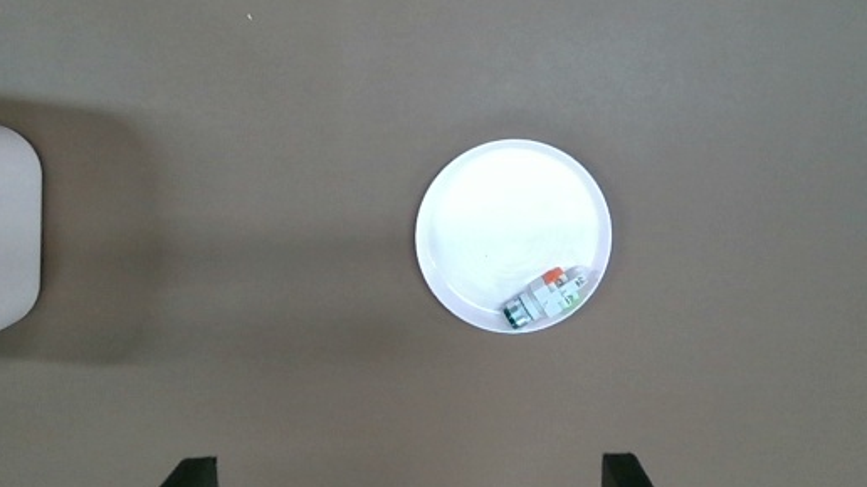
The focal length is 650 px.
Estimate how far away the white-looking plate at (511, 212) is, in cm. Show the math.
Physical span ≈ 18.5 cm
Edges: (415, 236), (610, 236)
Span in pixels = 610 - 415 = 195 px
Depth = focal length · physical span / span in pixels = 650 · 18.5 / 195 = 61.7 cm
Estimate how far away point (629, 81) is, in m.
0.608
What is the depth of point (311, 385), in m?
0.654
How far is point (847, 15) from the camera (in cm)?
59.6
